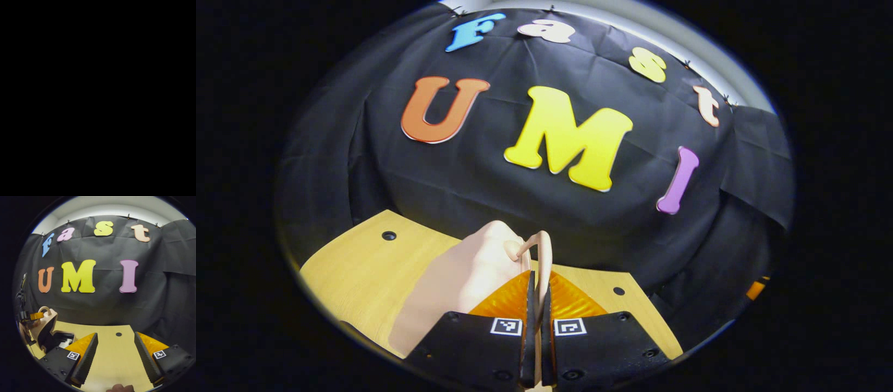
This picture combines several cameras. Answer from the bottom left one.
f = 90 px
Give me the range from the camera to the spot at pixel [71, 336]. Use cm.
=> approximately 59.6 centimeters
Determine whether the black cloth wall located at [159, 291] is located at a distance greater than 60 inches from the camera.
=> no
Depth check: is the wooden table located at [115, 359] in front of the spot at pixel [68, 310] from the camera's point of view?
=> yes
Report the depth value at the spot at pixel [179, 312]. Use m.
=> approximately 0.569 meters
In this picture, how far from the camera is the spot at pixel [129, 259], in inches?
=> approximately 29.0 inches
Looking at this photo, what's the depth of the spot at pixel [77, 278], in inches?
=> approximately 32.4 inches
